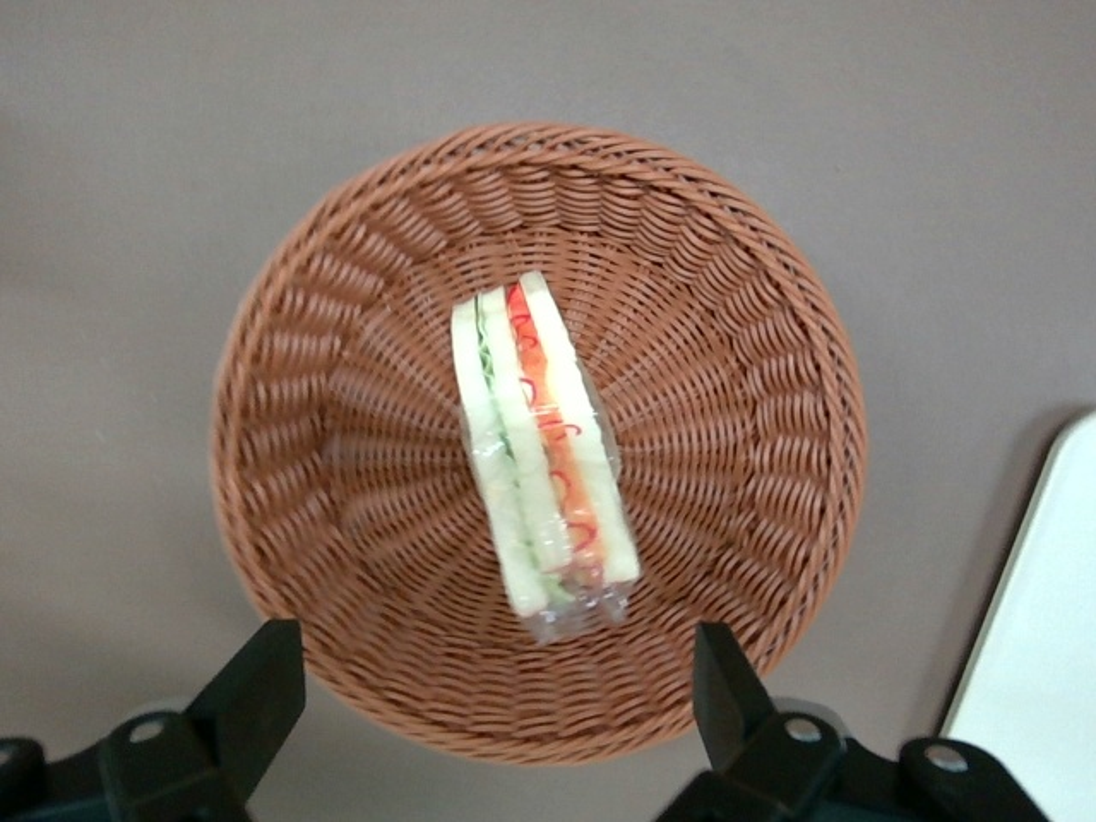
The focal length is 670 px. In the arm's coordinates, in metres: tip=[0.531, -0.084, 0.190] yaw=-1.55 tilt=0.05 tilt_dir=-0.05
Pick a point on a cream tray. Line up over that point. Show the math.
Cream tray: at (1035, 634)
Where the gripper would land: (515, 549)
Error right in the image ≈ 0.281 m
Error up in the image ≈ -0.093 m
Image right, in the arm's axes = (cos(yaw), sin(yaw)) = (cos(-1.55), sin(-1.55)) = (0.021, -1.000)
Image up, in the arm's axes = (-sin(yaw), cos(yaw)) = (1.000, 0.021)
Move = error right * image right + error up * image up = 0.281 * (0.021, -1.000) + (-0.093) * (1.000, 0.021) = (-0.087, -0.283) m
Goal = tip + move = (0.531, -0.084) + (-0.087, -0.283) = (0.444, -0.367) m
Distance to move = sqrt((-0.087)^2 + (-0.283)^2) = 0.296 m
Already lined up (within 0.02 m)? 0.296 >= 0.02, so no
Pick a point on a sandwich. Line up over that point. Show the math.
Sandwich: at (536, 451)
Where the gripper would land: (515, 549)
Error right in the image ≈ 0.008 m
Error up in the image ≈ 0.031 m
Image right, in the arm's axes = (cos(yaw), sin(yaw)) = (cos(-1.55), sin(-1.55)) = (0.021, -1.000)
Image up, in the arm's axes = (-sin(yaw), cos(yaw)) = (1.000, 0.021)
Move = error right * image right + error up * image up = 0.008 * (0.021, -1.000) + 0.031 * (1.000, 0.021) = (0.031, -0.007) m
Goal = tip + move = (0.531, -0.084) + (0.031, -0.007) = (0.562, -0.091) m
Distance to move = sqrt(0.031^2 + (-0.007)^2) = 0.032 m
Already lined up (within 0.02 m)? 0.032 >= 0.02, so no
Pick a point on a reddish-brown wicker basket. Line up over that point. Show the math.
Reddish-brown wicker basket: at (326, 394)
Where the gripper would land: (515, 549)
Error right in the image ≈ -0.099 m
Error up in the image ≈ 0.045 m
Image right, in the arm's axes = (cos(yaw), sin(yaw)) = (cos(-1.55), sin(-1.55)) = (0.021, -1.000)
Image up, in the arm's axes = (-sin(yaw), cos(yaw)) = (1.000, 0.021)
Move = error right * image right + error up * image up = -0.099 * (0.021, -1.000) + 0.045 * (1.000, 0.021) = (0.043, 0.100) m
Goal = tip + move = (0.531, -0.084) + (0.043, 0.100) = (0.574, 0.016) m
Distance to move = sqrt(0.043^2 + 0.100^2) = 0.109 m
Already lined up (within 0.02 m)? 0.109 >= 0.02, so no
